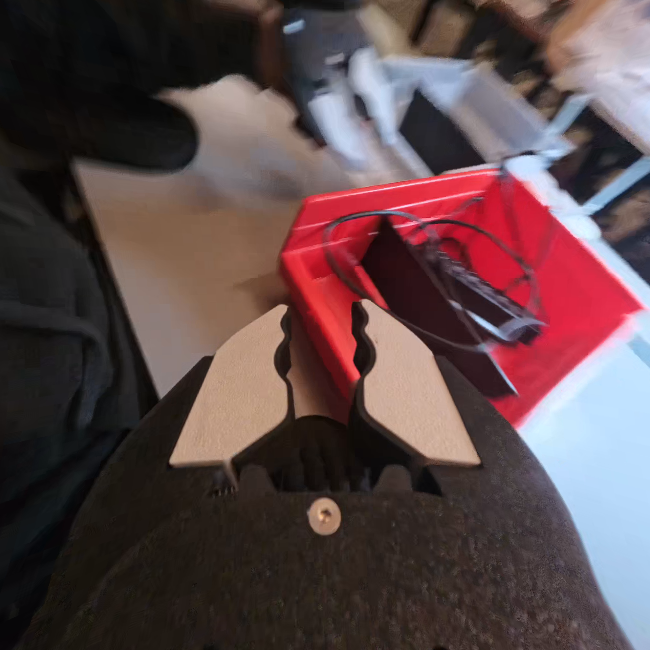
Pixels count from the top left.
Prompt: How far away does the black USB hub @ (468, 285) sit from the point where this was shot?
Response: 304 mm

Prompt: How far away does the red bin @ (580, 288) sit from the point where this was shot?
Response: 296 mm

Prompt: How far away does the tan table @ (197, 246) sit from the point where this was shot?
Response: 284 mm

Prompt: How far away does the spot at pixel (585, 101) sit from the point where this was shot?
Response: 423 mm

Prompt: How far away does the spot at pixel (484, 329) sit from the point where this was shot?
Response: 315 mm

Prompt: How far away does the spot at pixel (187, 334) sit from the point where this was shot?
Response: 243 mm

